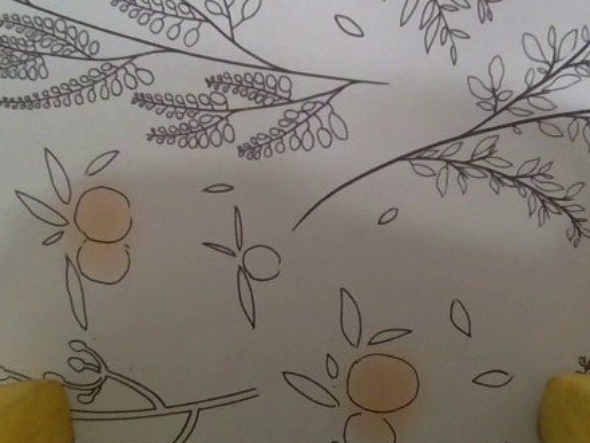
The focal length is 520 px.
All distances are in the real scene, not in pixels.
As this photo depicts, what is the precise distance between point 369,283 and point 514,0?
5.5 centimetres

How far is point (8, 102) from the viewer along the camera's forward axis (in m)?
0.094

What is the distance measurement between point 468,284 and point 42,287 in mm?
76

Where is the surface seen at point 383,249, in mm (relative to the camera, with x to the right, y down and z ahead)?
(16, 5, 92)

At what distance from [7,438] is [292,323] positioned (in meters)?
0.047

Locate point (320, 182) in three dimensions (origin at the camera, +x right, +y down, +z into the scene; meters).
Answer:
(0.005, -0.007, 0.092)

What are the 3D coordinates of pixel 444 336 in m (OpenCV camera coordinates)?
(0.027, 0.020, 0.092)

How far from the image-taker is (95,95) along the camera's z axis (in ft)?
0.305

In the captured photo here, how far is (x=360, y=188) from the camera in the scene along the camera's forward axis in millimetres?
91

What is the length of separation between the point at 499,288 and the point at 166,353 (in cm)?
6.0

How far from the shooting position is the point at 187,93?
0.092 meters

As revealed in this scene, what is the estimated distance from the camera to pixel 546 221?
9.0cm

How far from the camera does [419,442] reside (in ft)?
0.307

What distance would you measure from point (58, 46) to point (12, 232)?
34mm

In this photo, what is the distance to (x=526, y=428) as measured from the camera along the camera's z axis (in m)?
0.092

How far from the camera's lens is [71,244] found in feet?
0.311

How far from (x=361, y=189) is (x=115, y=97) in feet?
0.153

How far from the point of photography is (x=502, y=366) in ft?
0.301
